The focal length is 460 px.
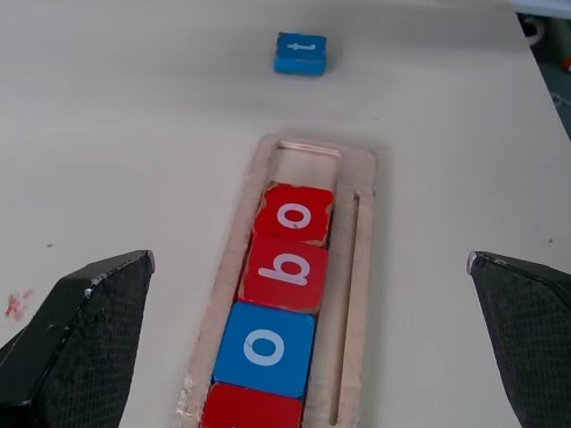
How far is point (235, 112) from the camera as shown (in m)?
0.246

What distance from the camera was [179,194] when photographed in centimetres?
20.6

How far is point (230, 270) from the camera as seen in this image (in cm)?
18.0

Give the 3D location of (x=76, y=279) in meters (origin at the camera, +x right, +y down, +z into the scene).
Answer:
(-0.034, 0.011, 0.073)

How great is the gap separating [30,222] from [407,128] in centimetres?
19.0

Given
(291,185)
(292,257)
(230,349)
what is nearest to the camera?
(230,349)

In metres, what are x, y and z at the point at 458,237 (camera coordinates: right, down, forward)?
(0.077, 0.011, 0.207)

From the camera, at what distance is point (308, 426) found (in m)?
0.146

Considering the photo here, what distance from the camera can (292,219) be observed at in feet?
0.630

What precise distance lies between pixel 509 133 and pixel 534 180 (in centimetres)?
3.6

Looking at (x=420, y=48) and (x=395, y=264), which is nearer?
(x=395, y=264)

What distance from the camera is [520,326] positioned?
3.27 inches

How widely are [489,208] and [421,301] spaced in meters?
0.066

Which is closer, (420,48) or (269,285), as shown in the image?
(269,285)

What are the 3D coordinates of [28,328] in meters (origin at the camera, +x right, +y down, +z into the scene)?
(-0.037, 0.016, 0.064)

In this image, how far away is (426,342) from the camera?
0.174 metres

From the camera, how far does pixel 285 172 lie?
0.220m

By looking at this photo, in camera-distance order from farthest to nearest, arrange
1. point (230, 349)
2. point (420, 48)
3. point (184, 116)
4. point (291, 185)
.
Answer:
1. point (420, 48)
2. point (184, 116)
3. point (291, 185)
4. point (230, 349)

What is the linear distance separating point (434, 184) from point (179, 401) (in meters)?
0.153

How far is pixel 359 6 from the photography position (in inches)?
13.14

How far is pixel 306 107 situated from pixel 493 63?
0.446 ft

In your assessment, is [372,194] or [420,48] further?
[420,48]

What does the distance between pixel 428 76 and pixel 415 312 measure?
164mm
